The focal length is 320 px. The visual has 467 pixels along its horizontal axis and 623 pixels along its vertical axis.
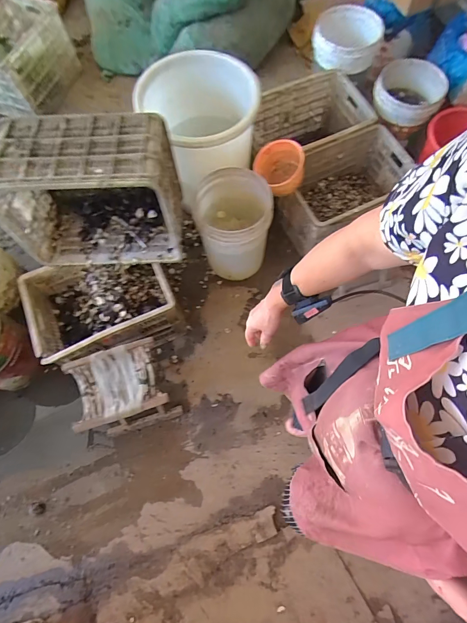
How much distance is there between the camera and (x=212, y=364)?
141.4cm

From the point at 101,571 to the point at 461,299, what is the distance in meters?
1.499

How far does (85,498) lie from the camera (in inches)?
48.54

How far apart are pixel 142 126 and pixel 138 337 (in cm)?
72.7

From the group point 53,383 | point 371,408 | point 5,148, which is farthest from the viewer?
point 53,383

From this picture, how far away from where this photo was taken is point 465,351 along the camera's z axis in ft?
0.701

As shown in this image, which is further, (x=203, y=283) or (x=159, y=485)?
(x=203, y=283)

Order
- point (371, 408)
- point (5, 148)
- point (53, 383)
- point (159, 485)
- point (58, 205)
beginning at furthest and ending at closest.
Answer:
1. point (53, 383)
2. point (58, 205)
3. point (159, 485)
4. point (5, 148)
5. point (371, 408)

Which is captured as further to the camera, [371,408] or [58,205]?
[58,205]

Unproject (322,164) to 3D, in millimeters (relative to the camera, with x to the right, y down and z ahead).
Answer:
(395, -624, 1489)

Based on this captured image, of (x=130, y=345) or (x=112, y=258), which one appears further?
(x=112, y=258)

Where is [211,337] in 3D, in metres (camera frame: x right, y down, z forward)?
(-0.098, 0.141, 1.493)

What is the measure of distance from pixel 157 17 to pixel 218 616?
122.97 inches

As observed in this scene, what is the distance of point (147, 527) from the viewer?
1.171 metres

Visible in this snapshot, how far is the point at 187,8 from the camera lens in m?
1.906

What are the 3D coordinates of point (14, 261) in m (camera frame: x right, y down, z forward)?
(-1.059, -0.216, 1.650)

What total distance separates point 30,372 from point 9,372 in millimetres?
96

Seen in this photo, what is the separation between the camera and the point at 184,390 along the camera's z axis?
138.9 centimetres

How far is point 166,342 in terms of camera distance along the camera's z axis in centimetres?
147.3

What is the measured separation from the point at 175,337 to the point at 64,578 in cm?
102.5

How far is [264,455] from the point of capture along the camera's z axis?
125.2 cm

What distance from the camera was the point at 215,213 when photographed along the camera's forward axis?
4.849 ft

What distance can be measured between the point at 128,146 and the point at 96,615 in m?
1.612
